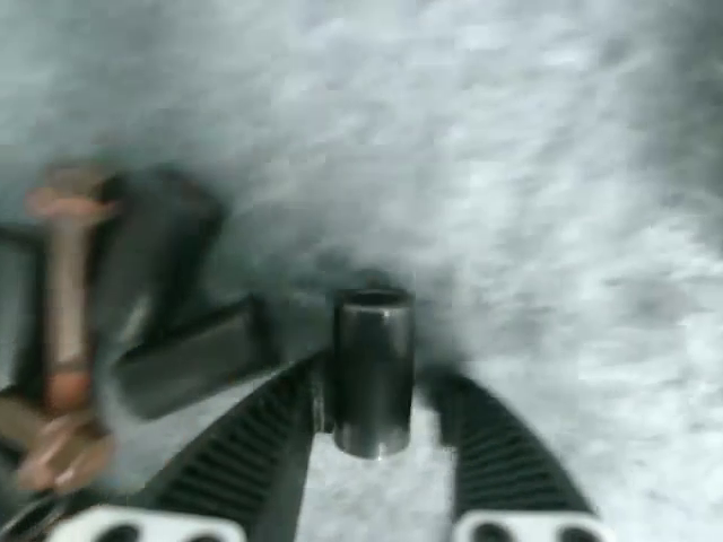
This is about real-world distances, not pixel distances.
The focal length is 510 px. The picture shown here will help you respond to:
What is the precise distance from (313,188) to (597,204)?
0.198 ft

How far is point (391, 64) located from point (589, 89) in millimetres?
39

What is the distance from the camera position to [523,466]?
0.089 metres

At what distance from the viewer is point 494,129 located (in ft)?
0.343

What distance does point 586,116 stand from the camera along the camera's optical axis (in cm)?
10.2

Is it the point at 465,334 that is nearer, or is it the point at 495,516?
the point at 495,516

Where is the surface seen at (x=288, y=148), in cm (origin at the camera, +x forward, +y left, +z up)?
(11.1, 1.9, 2.7)

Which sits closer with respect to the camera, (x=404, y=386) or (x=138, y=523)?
(x=138, y=523)

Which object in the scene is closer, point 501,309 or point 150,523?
point 150,523

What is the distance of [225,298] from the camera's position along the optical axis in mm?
123

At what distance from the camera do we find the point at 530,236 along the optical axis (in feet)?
0.360

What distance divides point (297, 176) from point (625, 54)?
70 mm

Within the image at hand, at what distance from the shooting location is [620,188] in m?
0.105

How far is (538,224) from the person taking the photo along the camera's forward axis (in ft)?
0.357

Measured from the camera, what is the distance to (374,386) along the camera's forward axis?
0.106 metres

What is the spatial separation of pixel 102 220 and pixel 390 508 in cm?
10.4

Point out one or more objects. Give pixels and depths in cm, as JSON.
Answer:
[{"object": "dark sleeve", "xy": [373, 373], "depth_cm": 10.5}, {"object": "bolt", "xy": [67, 294], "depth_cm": 12.2}]

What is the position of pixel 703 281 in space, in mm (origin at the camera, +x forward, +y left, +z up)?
(108, -70, -2)
